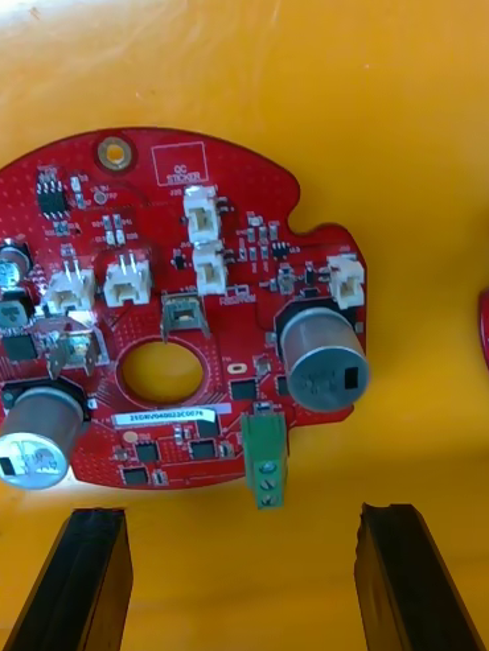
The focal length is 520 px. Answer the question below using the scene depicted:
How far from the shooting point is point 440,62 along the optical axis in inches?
3.95

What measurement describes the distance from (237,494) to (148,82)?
104 mm

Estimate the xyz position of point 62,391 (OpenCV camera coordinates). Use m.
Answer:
(-0.040, 0.014, 0.117)

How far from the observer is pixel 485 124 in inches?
4.16

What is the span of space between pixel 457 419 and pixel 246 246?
0.076m

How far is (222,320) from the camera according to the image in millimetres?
111

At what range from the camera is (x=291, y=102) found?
10.3cm

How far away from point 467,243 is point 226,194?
0.058 m

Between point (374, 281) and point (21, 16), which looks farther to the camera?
point (374, 281)

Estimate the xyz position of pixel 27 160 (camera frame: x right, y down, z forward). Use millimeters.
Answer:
(-39, -30, 91)

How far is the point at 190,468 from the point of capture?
0.441 feet

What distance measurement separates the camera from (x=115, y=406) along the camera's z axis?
0.401 feet

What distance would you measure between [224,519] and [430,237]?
0.092 m

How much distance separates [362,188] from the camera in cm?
11.0

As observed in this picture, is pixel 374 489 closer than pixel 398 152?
No

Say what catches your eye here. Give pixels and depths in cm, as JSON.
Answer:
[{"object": "circuit board", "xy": [143, 198], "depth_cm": 9.6}]

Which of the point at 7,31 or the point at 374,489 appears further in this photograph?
the point at 374,489

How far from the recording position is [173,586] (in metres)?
0.156
